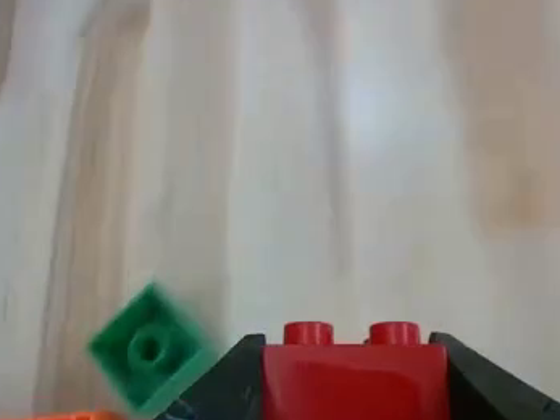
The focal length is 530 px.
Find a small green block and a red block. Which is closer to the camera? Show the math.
Small green block: at (152, 351), depth ≈ 17.8 cm
Red block: at (357, 396), depth ≈ 9.1 cm
Comparison: 9.1 < 17.8
Closer to the camera: red block
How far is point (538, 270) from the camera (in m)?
0.180
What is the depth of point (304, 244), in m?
0.198
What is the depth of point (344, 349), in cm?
9.3
